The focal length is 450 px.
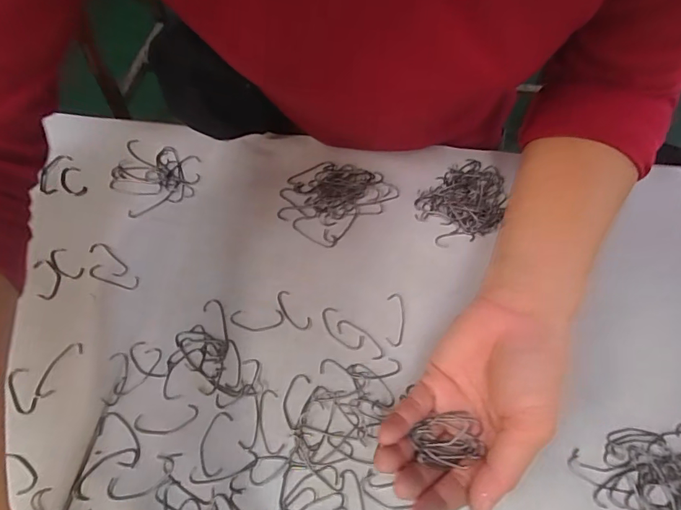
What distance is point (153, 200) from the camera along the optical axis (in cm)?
39.0

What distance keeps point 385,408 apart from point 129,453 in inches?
6.35

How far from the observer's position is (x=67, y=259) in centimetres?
35.6

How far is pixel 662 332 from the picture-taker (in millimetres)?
330

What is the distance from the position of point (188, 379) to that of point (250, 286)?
81mm

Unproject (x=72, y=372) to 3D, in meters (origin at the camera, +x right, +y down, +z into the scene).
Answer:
(-0.182, 0.080, 0.306)

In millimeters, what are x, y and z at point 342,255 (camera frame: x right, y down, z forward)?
(2, 0, 363)

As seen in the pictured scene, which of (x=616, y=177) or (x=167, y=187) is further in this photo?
(x=167, y=187)

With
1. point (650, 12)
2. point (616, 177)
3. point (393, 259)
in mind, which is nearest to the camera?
point (650, 12)

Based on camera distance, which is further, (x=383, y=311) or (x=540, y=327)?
(x=383, y=311)

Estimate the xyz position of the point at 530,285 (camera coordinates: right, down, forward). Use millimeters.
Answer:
(106, 17, 251)

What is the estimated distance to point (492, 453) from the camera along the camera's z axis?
229 millimetres

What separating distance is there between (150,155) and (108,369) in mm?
207

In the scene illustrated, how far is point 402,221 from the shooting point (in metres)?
0.38

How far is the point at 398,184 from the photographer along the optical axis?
1.325 feet

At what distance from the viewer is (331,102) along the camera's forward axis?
0.30m

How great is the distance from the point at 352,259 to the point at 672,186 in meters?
0.30

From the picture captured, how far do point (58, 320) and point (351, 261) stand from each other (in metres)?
0.22

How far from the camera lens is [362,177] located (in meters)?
0.41

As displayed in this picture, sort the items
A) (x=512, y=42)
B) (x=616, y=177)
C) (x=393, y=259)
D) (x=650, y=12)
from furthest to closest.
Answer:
(x=393, y=259)
(x=616, y=177)
(x=650, y=12)
(x=512, y=42)

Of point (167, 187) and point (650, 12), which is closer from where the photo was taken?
point (650, 12)

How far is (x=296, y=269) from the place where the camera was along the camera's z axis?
35.6 centimetres
